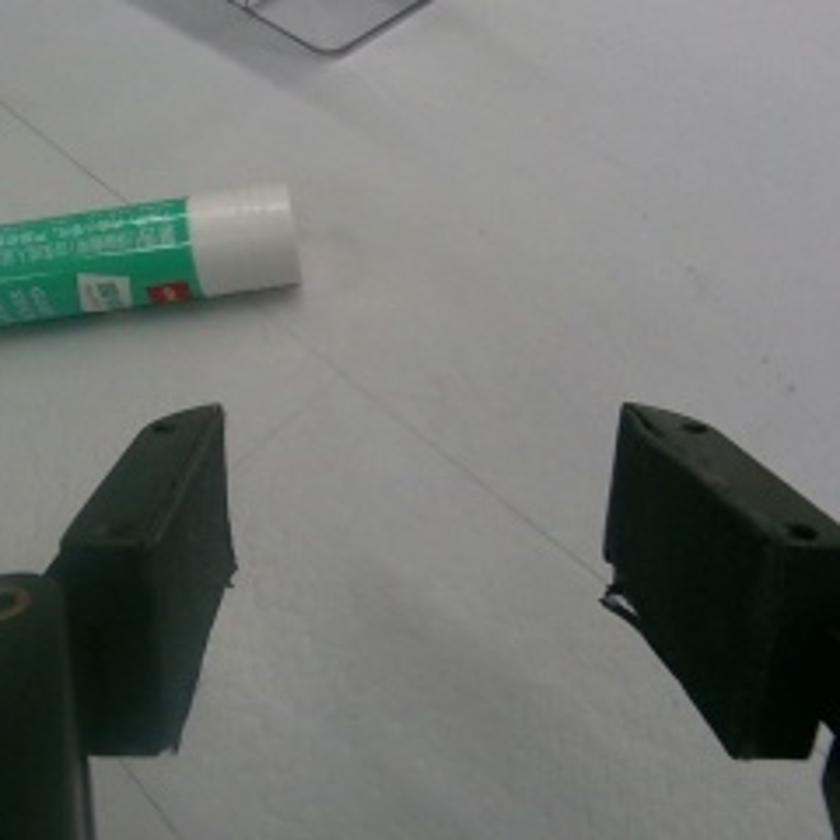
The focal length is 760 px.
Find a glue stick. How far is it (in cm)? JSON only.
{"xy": [201, 246], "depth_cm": 18.4}
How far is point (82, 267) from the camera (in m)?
0.183
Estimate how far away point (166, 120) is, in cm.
24.4
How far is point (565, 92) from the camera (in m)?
0.243
